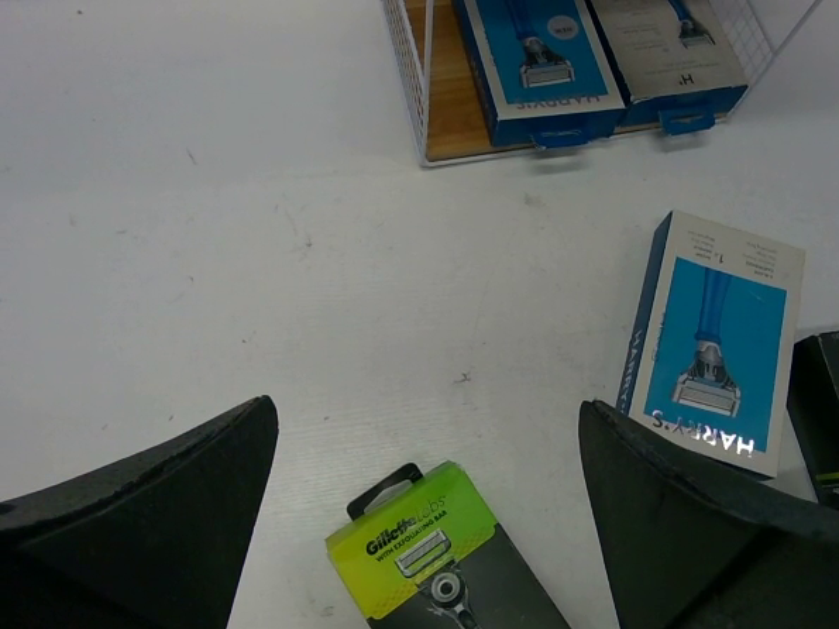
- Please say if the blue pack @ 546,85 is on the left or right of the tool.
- right
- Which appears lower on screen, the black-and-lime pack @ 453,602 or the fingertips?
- the black-and-lime pack @ 453,602
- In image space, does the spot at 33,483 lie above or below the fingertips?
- below
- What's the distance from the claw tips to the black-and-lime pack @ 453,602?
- approx. 22.2 cm
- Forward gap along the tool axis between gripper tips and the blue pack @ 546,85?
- approx. 38.4 cm
